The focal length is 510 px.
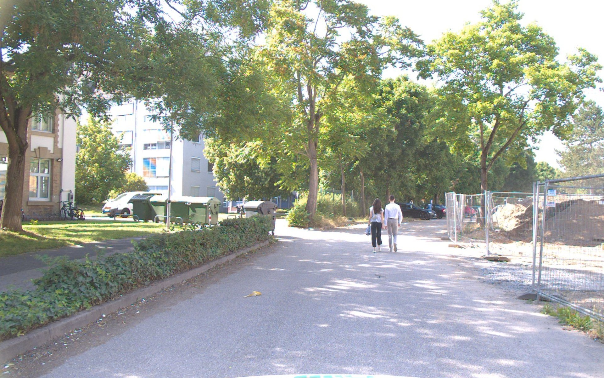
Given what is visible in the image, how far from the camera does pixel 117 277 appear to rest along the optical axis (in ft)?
22.6

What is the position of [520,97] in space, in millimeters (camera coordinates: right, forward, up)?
(12472, 29607, 4906)

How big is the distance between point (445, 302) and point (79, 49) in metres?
6.95

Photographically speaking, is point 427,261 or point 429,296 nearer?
point 429,296

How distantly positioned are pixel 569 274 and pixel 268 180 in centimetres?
3052

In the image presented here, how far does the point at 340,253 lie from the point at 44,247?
789cm

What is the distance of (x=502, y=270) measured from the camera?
1299 centimetres

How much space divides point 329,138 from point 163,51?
21.2 meters

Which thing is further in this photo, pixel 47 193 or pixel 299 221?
pixel 47 193

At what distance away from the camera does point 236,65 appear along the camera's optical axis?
1309 centimetres

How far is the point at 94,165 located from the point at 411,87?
27.1 meters

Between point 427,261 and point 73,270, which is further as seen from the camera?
point 427,261

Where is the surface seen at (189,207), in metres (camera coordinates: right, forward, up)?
(-5.68, 24.47, -0.98)

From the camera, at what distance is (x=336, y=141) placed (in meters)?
32.1

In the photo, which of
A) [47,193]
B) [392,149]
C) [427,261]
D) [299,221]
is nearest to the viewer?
[427,261]

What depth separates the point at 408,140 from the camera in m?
37.9

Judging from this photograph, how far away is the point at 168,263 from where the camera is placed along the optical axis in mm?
8701

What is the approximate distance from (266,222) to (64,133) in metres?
17.2

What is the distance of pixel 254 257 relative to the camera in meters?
13.1

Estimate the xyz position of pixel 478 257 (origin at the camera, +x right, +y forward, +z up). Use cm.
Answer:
(526, 1563, -208)

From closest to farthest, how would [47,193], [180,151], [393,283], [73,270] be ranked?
1. [73,270]
2. [393,283]
3. [47,193]
4. [180,151]

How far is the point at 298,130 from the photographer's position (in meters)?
26.4

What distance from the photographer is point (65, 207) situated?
2875 cm
